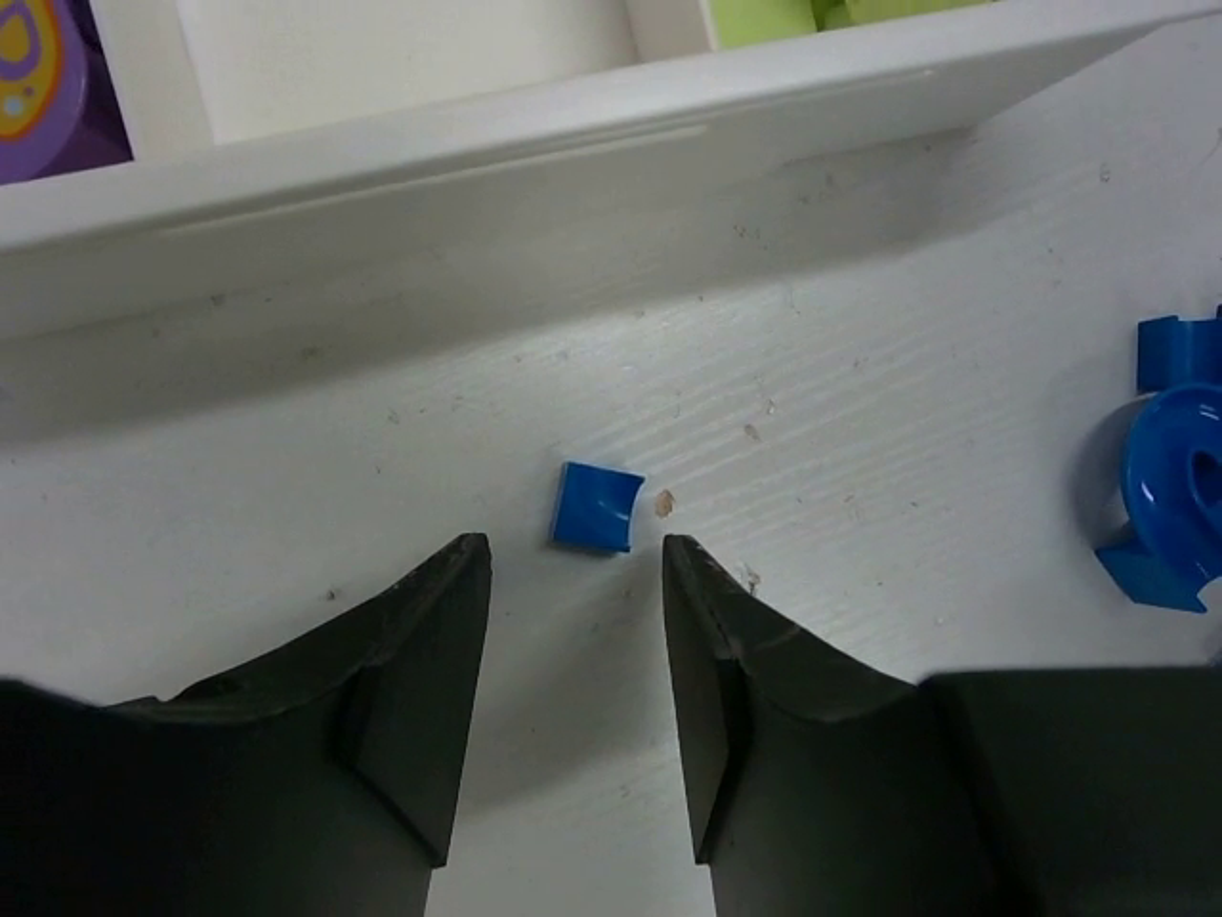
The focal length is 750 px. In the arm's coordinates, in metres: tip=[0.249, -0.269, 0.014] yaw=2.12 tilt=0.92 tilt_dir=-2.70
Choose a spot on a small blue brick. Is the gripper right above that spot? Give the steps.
Small blue brick: at (596, 497)
Going straight down, the gripper lands at: (585, 550)
Offset right in the image ~ 0.003 m
Offset up in the image ~ 0.010 m
Image right, in the arm's axes = (cos(yaw), sin(yaw)) = (cos(2.12), sin(2.12)) = (-0.522, 0.853)
Image up, in the arm's axes = (-sin(yaw), cos(yaw)) = (-0.853, -0.522)
Move = offset right * image right + offset up * image up = 0.003 * (-0.522, 0.853) + 0.010 * (-0.853, -0.522) = (-0.010, -0.003) m
Goal = tip + move = (0.249, -0.269) + (-0.010, -0.003) = (0.239, -0.272) m
Distance to move = sqrt((-0.010)**2 + (-0.003)**2) = 0.010 m
Lined up (within 0.02 m)? 0.010 < 0.02, so yes
